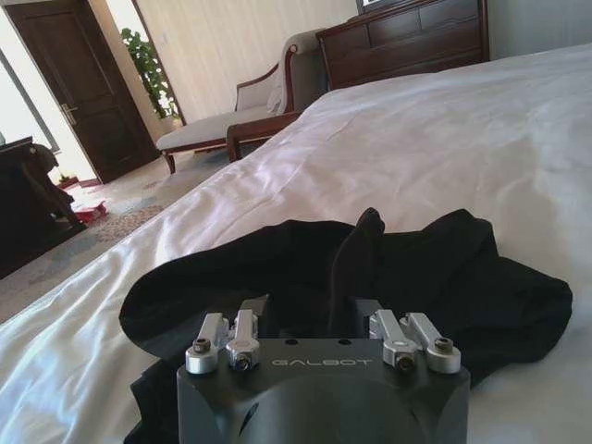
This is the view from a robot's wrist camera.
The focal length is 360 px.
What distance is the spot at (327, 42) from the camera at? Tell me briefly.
I'd say 2.74 m.
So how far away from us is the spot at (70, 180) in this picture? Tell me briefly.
It's roughly 4.64 m from the lens.
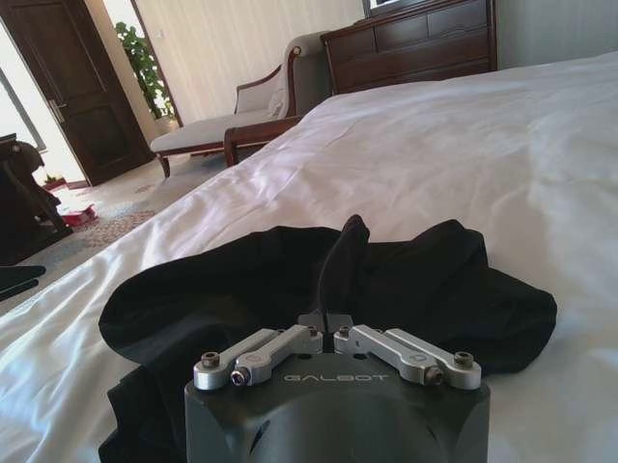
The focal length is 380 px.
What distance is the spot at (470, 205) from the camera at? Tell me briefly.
I'd say 0.45 m.
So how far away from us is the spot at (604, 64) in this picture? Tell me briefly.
It's roughly 0.90 m from the lens.
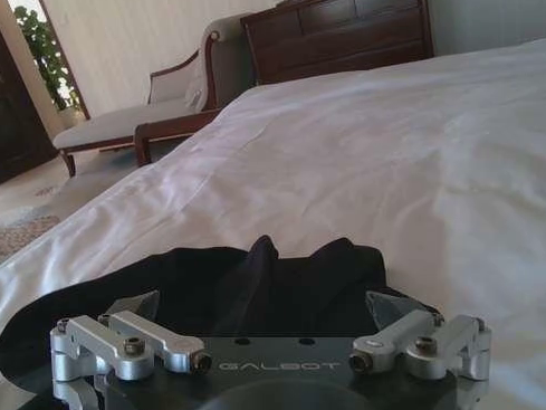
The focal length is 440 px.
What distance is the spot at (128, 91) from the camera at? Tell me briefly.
I'd say 4.02 m.
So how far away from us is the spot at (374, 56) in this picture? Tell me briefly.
It's roughly 2.74 m from the lens.
